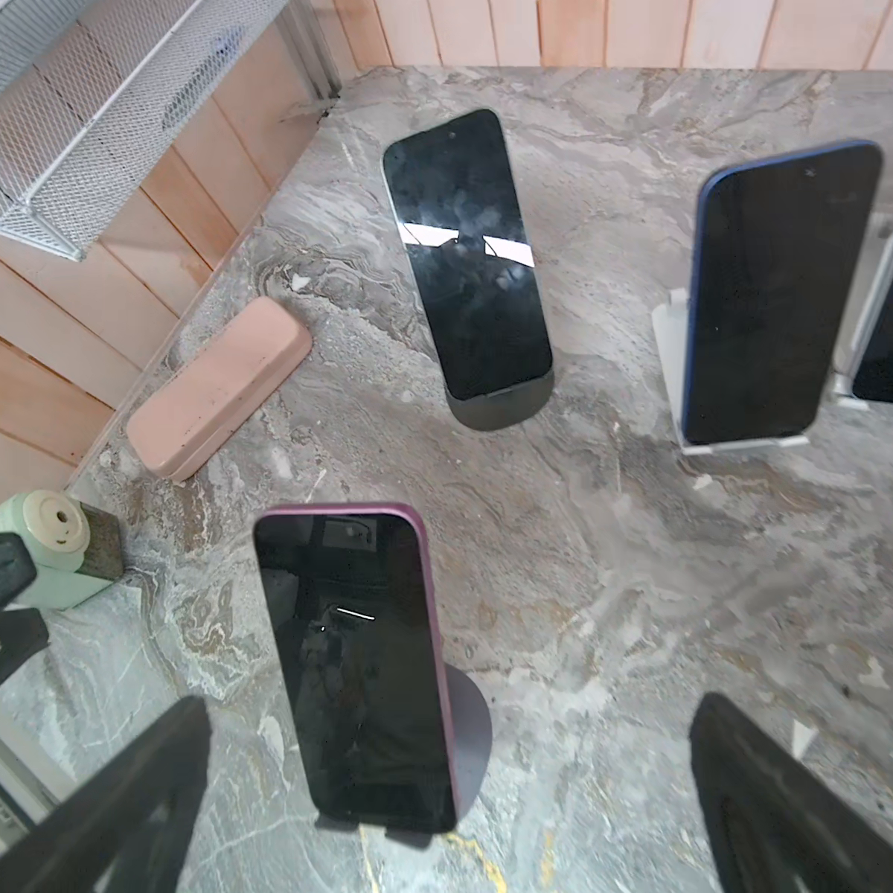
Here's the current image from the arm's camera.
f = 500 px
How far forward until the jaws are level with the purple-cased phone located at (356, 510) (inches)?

3.7 in from the fingertips.

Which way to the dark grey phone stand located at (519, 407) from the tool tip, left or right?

Right, I think.

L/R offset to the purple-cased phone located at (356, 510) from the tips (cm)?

My estimate is 3.2 cm left.

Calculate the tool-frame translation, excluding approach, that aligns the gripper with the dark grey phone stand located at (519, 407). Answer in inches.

The gripper should go 2.2 in right and 2.4 in down.

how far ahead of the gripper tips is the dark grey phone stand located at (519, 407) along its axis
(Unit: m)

Approx. 0.273 m.

